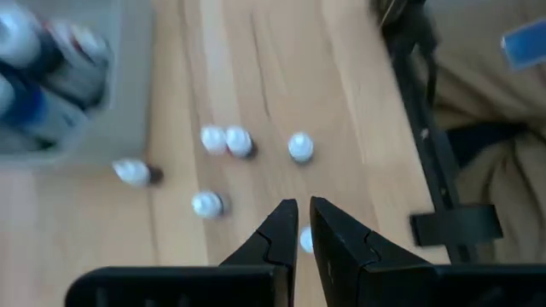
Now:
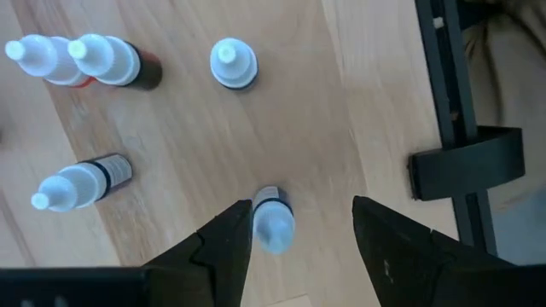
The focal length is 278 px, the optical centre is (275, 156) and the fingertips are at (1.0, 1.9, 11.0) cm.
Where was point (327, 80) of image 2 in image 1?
[354, 163]
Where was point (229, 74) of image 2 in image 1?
[298, 152]
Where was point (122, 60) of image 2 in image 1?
[246, 142]
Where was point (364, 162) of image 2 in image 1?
[379, 217]
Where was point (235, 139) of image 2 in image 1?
[295, 193]
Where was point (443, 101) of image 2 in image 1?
[433, 183]
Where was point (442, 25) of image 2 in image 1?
[427, 134]
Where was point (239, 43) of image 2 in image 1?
[305, 136]
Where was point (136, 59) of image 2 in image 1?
[251, 142]
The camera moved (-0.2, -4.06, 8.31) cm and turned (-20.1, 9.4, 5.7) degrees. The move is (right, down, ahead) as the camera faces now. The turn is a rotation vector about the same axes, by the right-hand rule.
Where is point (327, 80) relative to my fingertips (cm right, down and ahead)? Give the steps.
In image 1: (354, 163)
Lens distortion: small
Corrected for the turn = (354, 163) rotated by (20.1, -9.4, -5.7) degrees = (305, 58)
Parallax in x = 305 − 327 = -22 px
Pixels from centre = 305 − 275 = 30 px
Depth = (focal length × move right − pixels from centre × move ahead) / parallax = (278 × (-0.2) − 30 × 8.31) / (-22) = (-55.6 − 249.3) / (-22) = -304.9 / (-22) = 13.9 cm
Right of the camera = (x − centre x) × depth / focal length = (327 − 275) × 13.9 / 278 = 2.6 cm
Down from the camera = (y − centre y) × depth / focal length = (80 − 156) × 13.9 / 278 = -3.8 cm
Offset = (right, down, depth) − fingertips = (2.6, -3.8, 13.9) − (1.0, 1.9, 11.0) = (1.6, -5.7, 2.9) cm
Is that point where the fingertips would close? no
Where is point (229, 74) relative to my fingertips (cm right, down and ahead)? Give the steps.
In image 1: (298, 152)
Lens distortion: small
Corrected for the turn = (298, 152) rotated by (20.1, -9.4, -5.7) degrees = (246, 50)
Parallax in y = 50 − 74 = -24 px
Pixels from centre = 50 − 156 = -106 px
Depth = (focal length × move down − pixels from centre × move ahead) / parallax = (278 × (-4.06) − (-106) × 8.31) / (-24) = (-1128.68 − (-880.86)) / (-24) = -247.82 / (-24) = 10.3 cm
Right of the camera = (x − centre x) × depth / focal length = (229 − 275) × 10.3 / 278 = -1.7 cm
Down from the camera = (y − centre y) × depth / focal length = (74 − 156) × 10.3 / 278 = -3.0 cm
Offset = (right, down, depth) − fingertips = (-1.7, -3.0, 10.3) − (1.0, 1.9, 11.0) = (-2.7, -4.9, -0.7) cm
Is that point where the fingertips would close? no
